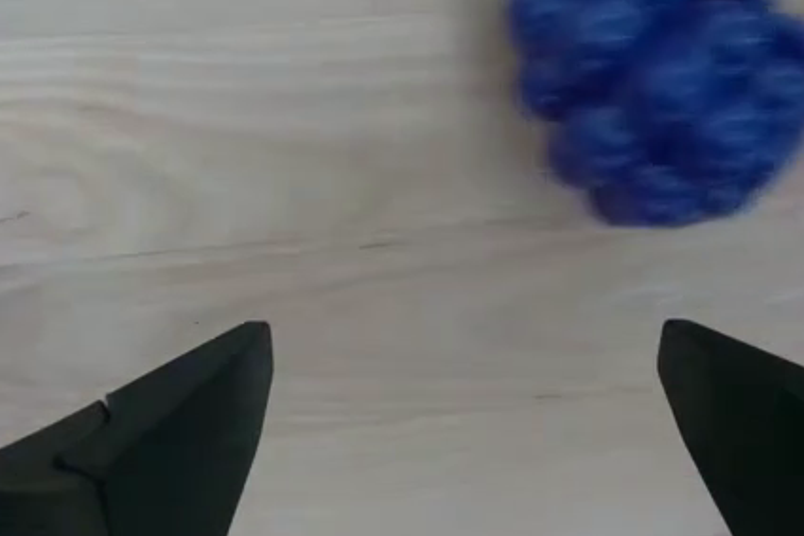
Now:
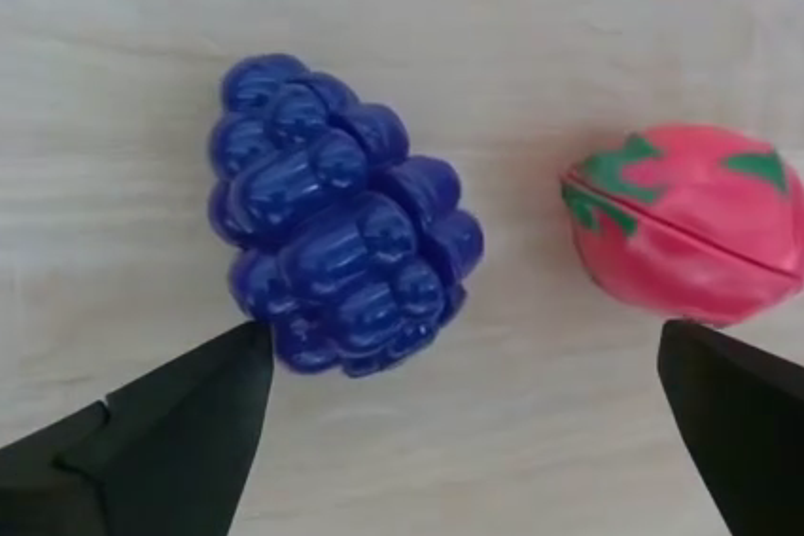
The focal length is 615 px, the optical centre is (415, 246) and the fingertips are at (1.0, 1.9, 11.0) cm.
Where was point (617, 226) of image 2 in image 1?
out of view
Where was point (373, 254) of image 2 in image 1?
[725, 68]
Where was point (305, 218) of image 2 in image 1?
[635, 55]
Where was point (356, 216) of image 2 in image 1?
[697, 34]
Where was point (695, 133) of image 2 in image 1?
out of view
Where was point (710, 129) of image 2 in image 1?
out of view
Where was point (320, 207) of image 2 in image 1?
[650, 38]
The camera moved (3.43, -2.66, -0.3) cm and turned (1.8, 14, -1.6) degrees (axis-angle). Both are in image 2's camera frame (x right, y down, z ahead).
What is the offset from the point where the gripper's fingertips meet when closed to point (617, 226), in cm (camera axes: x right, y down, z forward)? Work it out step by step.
Match in image 1: out of view, so can't triangulate
Depth: about 13.2 cm
Right of the camera = (x - centre x) * depth / focal length = (617 - 415) * 13.2 / 615 = 4.3 cm
Down from the camera = (y - centre y) * depth / focal length = (226 - 246) * 13.2 / 615 = -0.4 cm
From the fingertips = (right, down, depth) - fingertips = (4.3, -0.4, 13.2) - (1.0, 1.9, 11.0) = (3.3, -2.3, 2.2) cm
Between the fingers? no
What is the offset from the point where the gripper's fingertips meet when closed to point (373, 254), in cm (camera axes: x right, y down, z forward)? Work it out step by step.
Match in image 1: (725, 68)
Lens distortion: small
Corrected for the turn = (725, 68) rotated by (-1.8, -14, 1.6) degrees = (557, 109)
Parallax in x = 557 - 373 = 184 px
Pixels from centre = 557 - 415 = 142 px
Depth = (focal length * move right - pixels from centre * move ahead) / parallax = (615 * 3.43 - 142 * (-0.3)) / 184 = (2109.45 - (-42.6)) / 184 = 2152.05 / 184 = 11.7 cm
Right of the camera = (x - centre x) * depth / focal length = (373 - 415) * 11.7 / 615 = -0.8 cm
Down from the camera = (y - centre y) * depth / focal length = (254 - 246) * 11.7 / 615 = 0.2 cm
From the fingertips = (right, down, depth) - fingertips = (-0.8, 0.2, 11.7) - (1.0, 1.9, 11.0) = (-1.8, -1.7, 0.7) cm
Between the fingers? maybe
